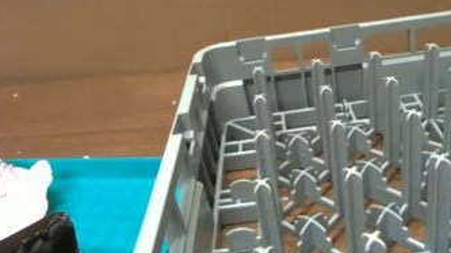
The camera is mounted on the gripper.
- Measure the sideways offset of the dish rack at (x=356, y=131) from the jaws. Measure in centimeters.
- right 6.2cm
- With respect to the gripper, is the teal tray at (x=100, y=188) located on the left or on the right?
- left
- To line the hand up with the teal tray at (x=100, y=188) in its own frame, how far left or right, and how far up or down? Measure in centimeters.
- left 17.5cm, down 19.7cm
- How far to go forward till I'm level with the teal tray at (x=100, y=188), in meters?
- about 0.259m
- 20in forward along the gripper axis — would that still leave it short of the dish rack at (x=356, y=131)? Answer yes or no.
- no
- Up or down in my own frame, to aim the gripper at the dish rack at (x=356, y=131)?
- down
